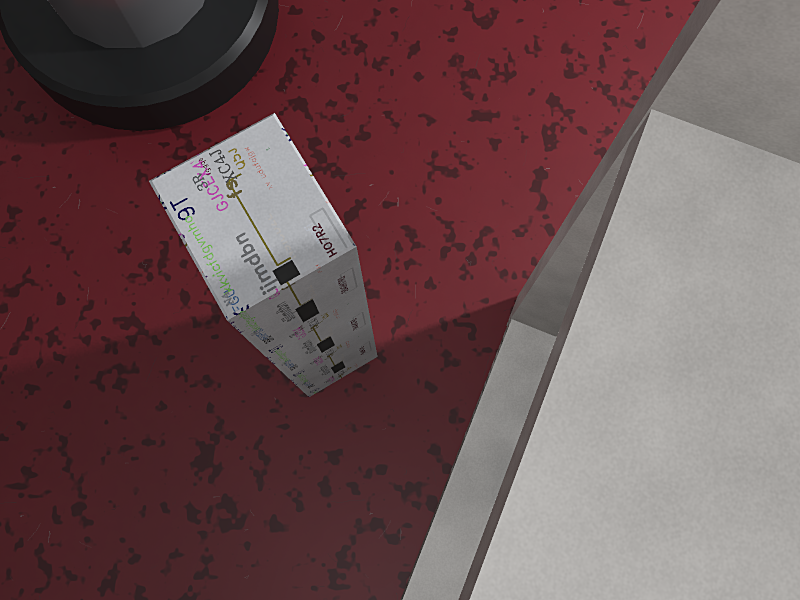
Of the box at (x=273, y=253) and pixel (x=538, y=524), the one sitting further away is the box at (x=273, y=253).
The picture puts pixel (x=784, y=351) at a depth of 15.7 cm.
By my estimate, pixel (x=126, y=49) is 39.8 cm from the camera.
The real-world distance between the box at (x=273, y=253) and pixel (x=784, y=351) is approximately 12.5 cm.
